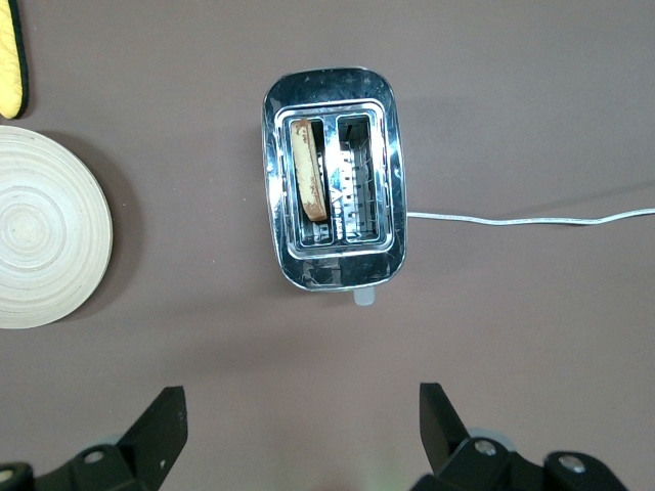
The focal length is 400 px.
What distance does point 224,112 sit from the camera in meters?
0.611

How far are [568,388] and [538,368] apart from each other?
0.204 ft

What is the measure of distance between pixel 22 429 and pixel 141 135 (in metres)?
0.528

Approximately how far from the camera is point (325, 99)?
0.435 meters

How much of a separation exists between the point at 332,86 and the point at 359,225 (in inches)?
7.02

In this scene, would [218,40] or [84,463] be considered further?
[218,40]

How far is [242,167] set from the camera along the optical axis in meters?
0.619

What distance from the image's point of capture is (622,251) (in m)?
0.633

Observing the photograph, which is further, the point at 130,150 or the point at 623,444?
the point at 623,444

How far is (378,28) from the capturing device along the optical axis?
0.600 meters

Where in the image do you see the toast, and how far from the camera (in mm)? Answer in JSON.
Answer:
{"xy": [309, 170], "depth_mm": 394}

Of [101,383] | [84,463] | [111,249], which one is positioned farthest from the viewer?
[101,383]

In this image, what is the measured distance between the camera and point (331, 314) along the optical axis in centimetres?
64.0

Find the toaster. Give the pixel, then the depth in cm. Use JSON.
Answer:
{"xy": [335, 179], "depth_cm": 44.4}

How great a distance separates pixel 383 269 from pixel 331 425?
1.124 ft

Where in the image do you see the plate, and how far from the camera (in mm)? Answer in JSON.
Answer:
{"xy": [46, 240], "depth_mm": 614}

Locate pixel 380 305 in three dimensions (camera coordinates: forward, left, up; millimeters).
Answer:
(639, -81, -94)

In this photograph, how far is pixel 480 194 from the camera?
624 millimetres

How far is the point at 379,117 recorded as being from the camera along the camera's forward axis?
1.450ft

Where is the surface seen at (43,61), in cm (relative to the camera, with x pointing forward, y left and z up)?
(60.3, 44.0, 28.5)
